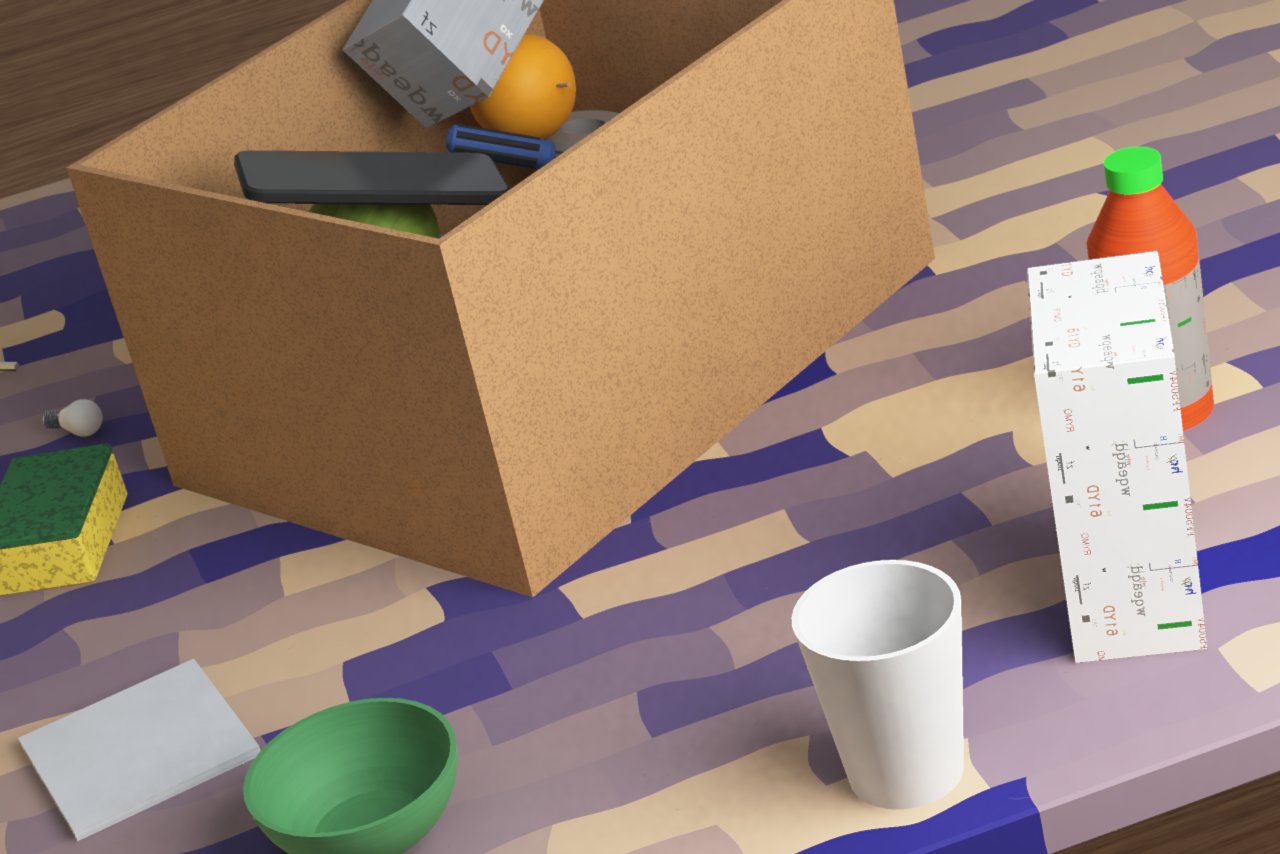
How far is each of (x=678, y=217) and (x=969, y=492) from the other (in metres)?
0.22

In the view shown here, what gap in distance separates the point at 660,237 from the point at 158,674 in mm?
367

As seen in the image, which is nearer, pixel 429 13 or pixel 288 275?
pixel 288 275

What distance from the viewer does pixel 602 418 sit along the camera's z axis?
1.50 m

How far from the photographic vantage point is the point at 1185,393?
1.49 m

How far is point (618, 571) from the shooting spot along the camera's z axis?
1.49 metres

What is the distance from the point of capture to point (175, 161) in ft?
5.29

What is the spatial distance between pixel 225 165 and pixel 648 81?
31.0 centimetres

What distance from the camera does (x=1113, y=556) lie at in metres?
1.30

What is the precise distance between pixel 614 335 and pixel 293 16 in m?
3.27

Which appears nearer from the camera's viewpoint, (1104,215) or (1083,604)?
(1083,604)

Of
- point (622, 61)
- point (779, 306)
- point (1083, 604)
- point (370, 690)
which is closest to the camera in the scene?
point (1083, 604)

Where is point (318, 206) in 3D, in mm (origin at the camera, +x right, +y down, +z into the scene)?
(-187, -128, 1575)

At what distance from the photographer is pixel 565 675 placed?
4.638ft

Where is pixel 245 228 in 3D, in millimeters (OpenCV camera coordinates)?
(-215, -108, 1476)

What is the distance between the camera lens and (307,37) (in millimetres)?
1676

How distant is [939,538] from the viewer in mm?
1454
